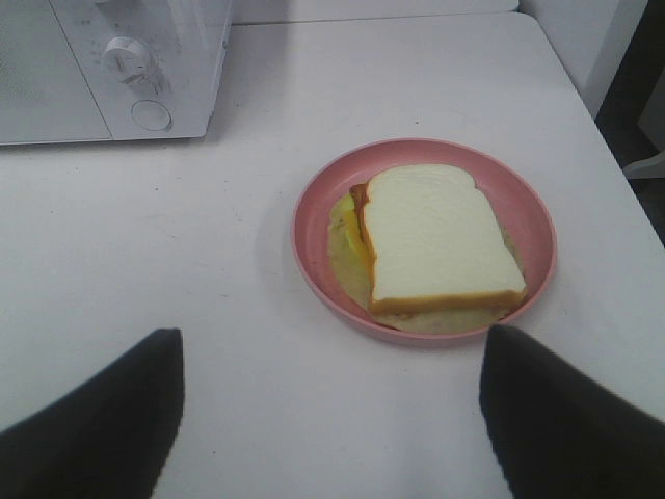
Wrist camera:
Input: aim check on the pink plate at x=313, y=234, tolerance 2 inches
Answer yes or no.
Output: no
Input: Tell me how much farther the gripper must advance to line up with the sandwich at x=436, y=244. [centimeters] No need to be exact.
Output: 25 centimeters
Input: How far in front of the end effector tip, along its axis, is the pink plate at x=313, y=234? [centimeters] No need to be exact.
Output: 31 centimeters
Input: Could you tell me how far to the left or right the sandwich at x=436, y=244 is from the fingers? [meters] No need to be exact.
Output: 0.08 meters to the right
